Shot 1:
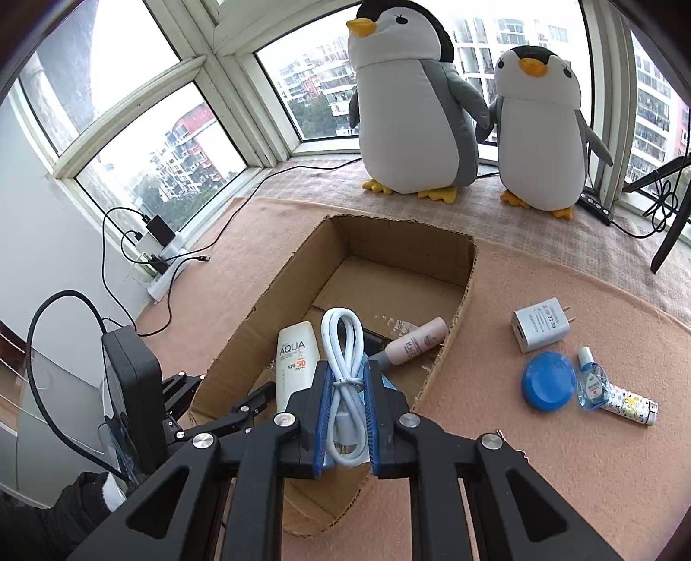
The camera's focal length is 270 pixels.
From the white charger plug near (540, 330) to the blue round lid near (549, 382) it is 0.044 m.
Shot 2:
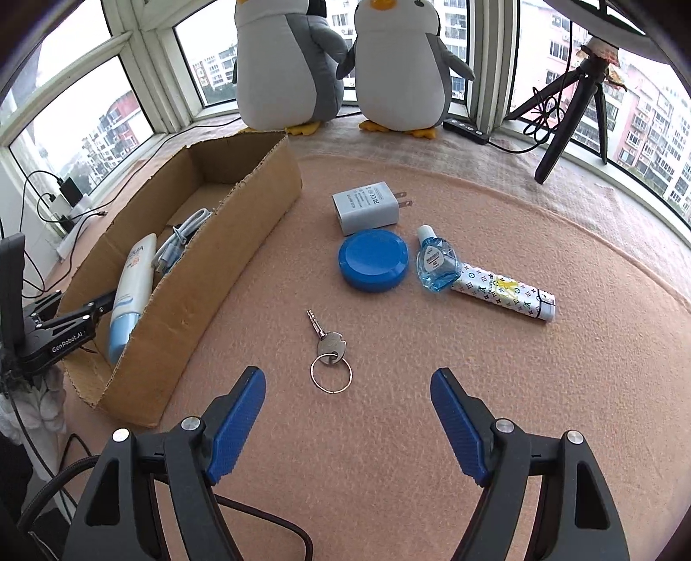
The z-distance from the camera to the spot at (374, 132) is 0.307 m.
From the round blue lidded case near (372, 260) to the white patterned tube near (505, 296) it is 0.094 m.
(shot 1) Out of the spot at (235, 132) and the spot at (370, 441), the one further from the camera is the spot at (235, 132).
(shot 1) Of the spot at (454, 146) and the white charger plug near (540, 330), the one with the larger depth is the spot at (454, 146).
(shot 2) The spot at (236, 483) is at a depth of 0.125 m.
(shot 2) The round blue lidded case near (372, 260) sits 0.178 m from the camera.
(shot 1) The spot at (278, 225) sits 0.427 m from the camera.
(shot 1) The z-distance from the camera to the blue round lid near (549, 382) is 0.158 m.
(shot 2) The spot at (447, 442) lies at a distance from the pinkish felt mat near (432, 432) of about 0.011 m.
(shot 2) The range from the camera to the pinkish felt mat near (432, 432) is 0.131 m.
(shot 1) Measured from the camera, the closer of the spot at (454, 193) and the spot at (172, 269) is the spot at (454, 193).
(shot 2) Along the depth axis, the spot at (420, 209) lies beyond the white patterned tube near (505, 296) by 0.061 m.
